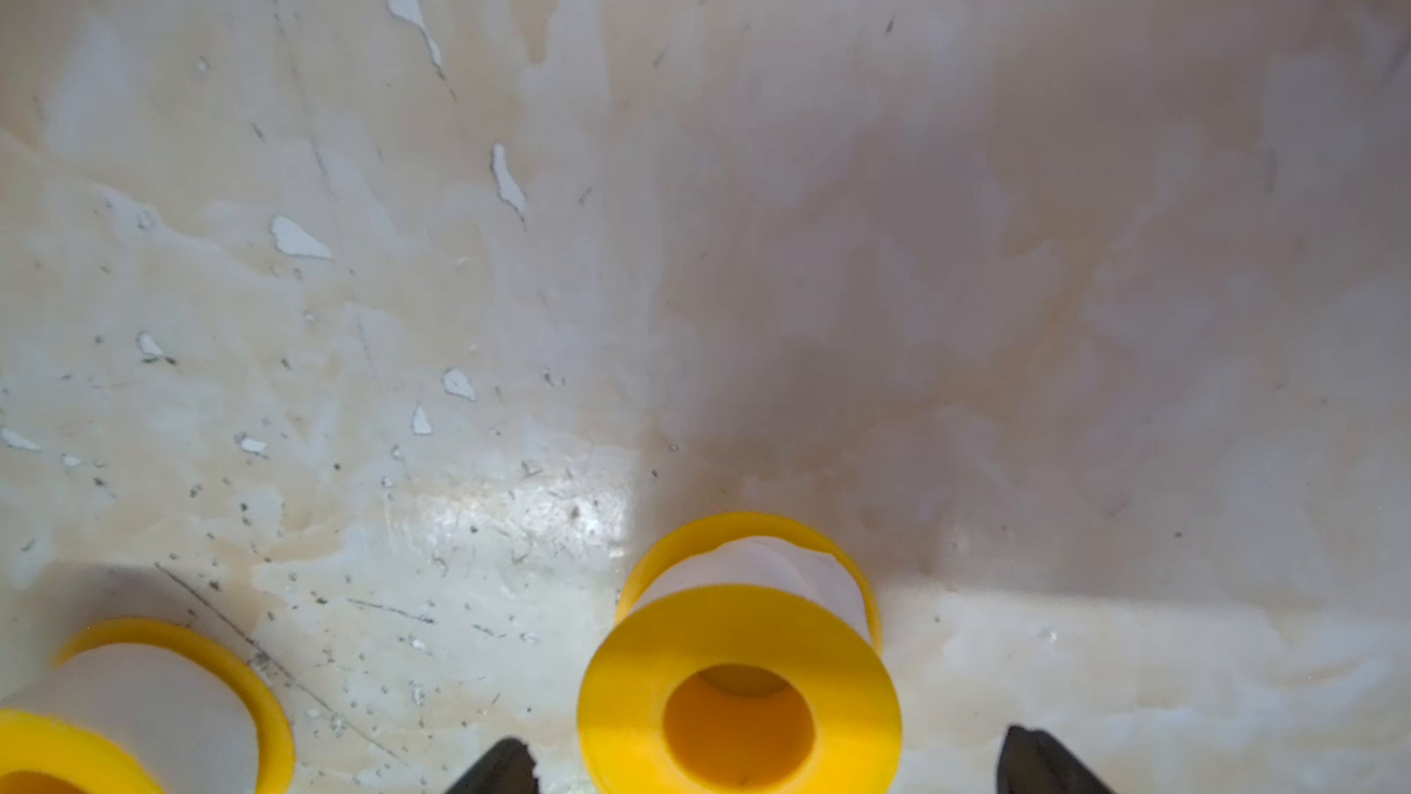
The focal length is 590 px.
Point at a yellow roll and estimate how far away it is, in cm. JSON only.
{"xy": [741, 712], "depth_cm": 11.9}
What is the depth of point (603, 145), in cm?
10.1
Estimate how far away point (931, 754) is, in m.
0.14
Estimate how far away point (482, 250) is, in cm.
10.7
